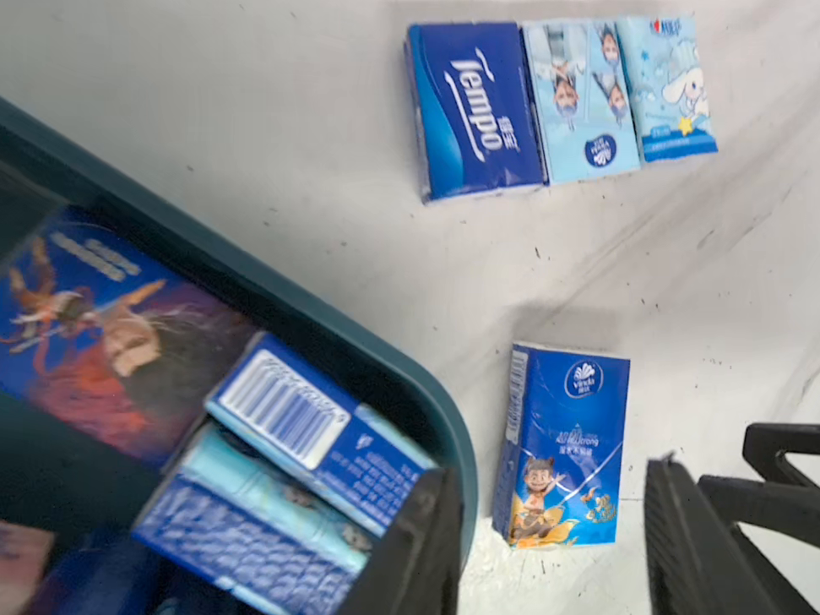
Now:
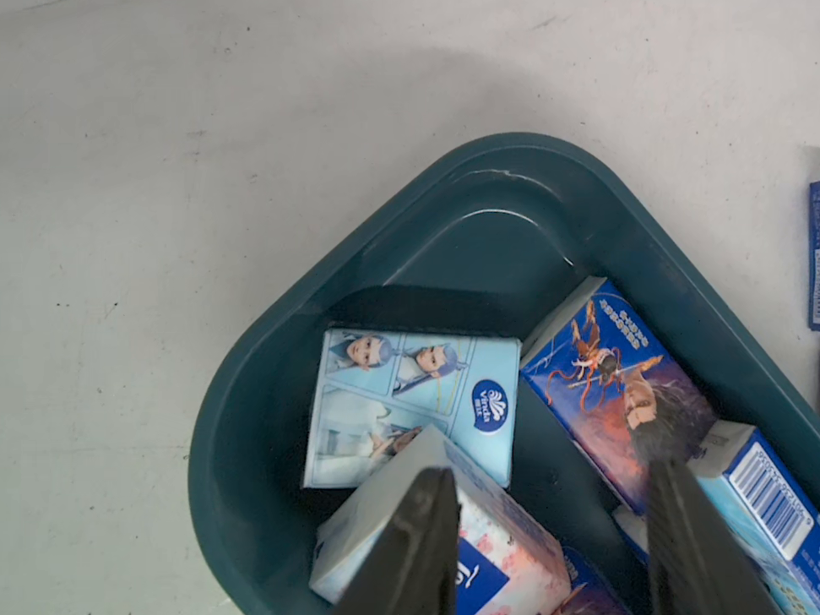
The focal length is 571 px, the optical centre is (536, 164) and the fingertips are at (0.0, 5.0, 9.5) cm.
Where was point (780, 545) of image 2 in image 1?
[300, 455]
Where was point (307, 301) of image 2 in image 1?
out of view
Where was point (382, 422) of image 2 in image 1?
out of view
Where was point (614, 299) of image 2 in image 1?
[78, 228]
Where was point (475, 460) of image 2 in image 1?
out of view
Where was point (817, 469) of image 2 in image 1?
[355, 357]
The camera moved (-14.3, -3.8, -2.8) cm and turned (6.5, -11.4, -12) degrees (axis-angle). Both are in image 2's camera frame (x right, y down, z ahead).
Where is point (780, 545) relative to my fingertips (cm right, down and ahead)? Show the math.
In image 1: (300, 455)
Lens distortion: small
Without the rotation = (300, 455) rotated by (-6.5, 11.4, 12) degrees = (354, 472)
Shift in x = 354 - 780 = -426 px
Pixels from centre = 354 - 536 = -182 px
Depth = (focal length * move right - pixels from centre * move ahead) / shift = (571 * (-14.3) - (-182) * (-2.8)) / (-426) = (-8165.3 - 509.6) / (-426) = -8674.9 / (-426) = 20.4 cm
Right of the camera ~ 8.7 cm
Down from the camera ~ 12.8 cm
Offset = (right, down, depth) - fingertips = (8.7, 12.8, 20.4) - (0.0, 5.0, 9.5) = (8.7, 7.8, 10.9) cm
Between the fingers? no
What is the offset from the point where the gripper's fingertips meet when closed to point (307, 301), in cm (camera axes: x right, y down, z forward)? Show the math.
In image 1: out of view, so can't triangulate
Depth ~ 17.5 cm
Right of the camera ~ -7.0 cm
Down from the camera ~ 3.9 cm
Offset = (right, down, depth) - fingertips = (-7.0, 3.9, 17.5) - (0.0, 5.0, 9.5) = (-7.0, -1.1, 8.0) cm
Between the fingers? no
